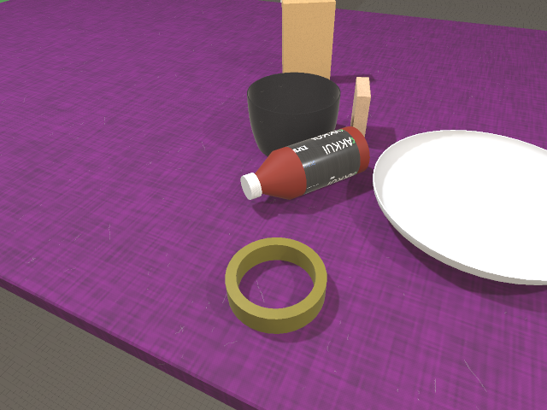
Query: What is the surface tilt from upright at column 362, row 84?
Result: 90 deg
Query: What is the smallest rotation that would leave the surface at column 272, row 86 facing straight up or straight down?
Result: 88 deg
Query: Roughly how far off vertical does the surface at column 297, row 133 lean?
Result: 3 deg
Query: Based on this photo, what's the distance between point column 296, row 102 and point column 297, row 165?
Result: 201 millimeters
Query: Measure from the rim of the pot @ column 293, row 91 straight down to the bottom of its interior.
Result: 78 millimeters
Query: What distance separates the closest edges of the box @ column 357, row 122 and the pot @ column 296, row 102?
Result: 22 millimeters
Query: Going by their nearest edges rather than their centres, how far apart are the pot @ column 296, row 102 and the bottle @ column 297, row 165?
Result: 8 millimeters
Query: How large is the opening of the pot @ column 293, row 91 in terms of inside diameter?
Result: 126 millimeters
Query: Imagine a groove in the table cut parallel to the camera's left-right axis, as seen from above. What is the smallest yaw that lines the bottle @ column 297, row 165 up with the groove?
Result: 29 deg
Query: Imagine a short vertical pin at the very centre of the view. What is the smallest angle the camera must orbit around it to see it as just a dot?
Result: 48 deg
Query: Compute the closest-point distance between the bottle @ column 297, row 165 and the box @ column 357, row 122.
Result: 38 millimeters
